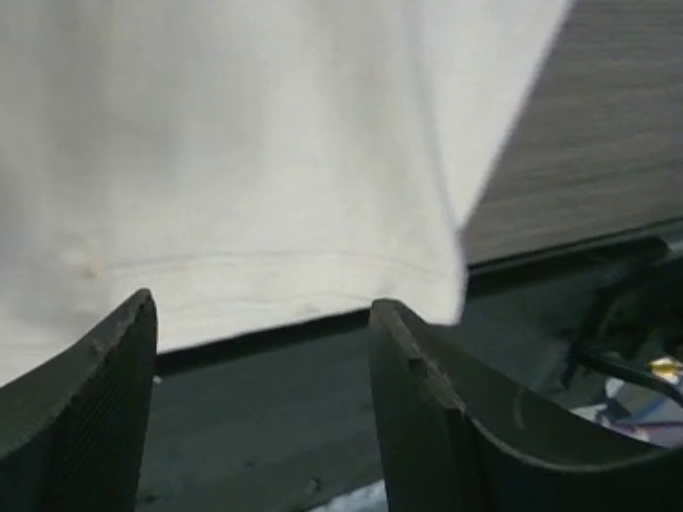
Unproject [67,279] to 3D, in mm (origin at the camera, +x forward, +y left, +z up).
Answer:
(181, 71, -6)

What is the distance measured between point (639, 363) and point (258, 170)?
275mm

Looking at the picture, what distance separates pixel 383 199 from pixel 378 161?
16 millimetres

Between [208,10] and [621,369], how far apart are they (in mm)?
296

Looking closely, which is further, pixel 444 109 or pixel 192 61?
pixel 444 109

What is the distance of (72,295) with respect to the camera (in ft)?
0.609

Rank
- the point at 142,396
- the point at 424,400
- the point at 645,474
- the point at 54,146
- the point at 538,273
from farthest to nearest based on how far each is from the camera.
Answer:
the point at 538,273, the point at 54,146, the point at 142,396, the point at 424,400, the point at 645,474

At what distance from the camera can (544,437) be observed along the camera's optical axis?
0.079 meters

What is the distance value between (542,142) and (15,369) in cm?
18.2

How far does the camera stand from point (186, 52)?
0.161m

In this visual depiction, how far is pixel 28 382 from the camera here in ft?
0.312

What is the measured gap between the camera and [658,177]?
307 mm

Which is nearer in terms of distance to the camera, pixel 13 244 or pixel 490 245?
pixel 13 244

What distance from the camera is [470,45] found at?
206 mm

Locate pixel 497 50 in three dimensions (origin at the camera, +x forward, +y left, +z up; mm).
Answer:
(213, -46, 60)

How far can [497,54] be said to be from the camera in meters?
0.214

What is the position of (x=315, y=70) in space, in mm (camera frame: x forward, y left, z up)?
(183, 7, 47)

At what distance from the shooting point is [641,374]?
15.24 inches

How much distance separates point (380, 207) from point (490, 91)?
0.160ft

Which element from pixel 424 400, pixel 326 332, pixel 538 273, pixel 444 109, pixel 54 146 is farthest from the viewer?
pixel 538 273

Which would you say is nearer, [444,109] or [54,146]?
[54,146]

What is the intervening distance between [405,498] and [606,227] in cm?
22.6

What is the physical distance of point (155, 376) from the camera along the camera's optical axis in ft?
0.727
